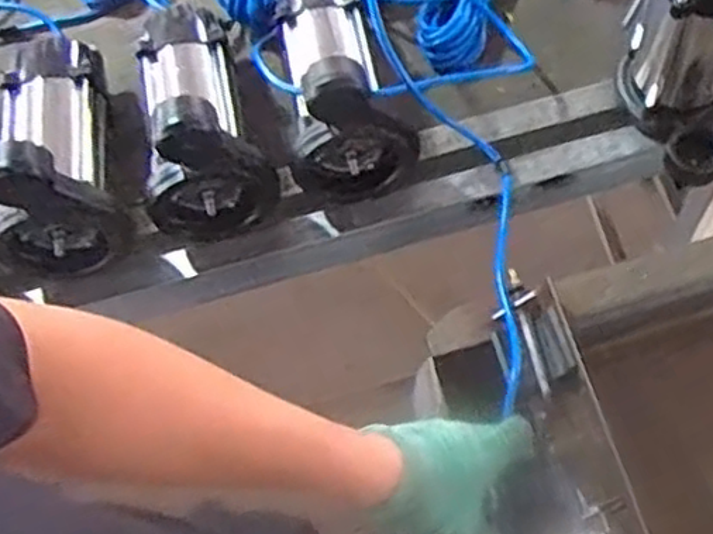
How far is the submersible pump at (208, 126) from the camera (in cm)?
81.1
